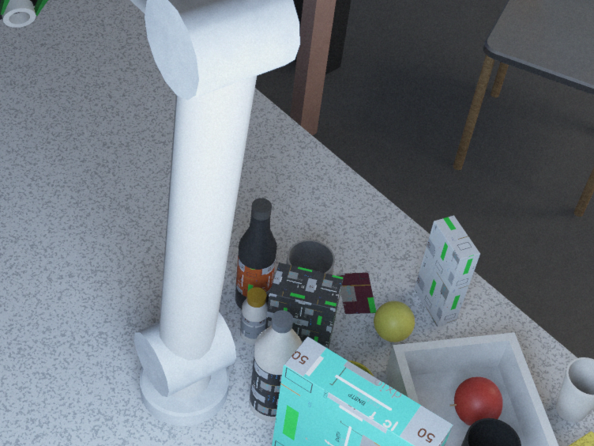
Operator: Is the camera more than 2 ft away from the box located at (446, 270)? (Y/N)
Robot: Y
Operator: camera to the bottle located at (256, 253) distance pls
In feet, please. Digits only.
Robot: 5.1
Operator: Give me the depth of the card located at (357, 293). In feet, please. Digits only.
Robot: 5.6
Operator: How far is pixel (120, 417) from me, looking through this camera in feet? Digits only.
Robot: 4.9
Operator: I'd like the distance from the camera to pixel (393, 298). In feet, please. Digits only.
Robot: 5.6
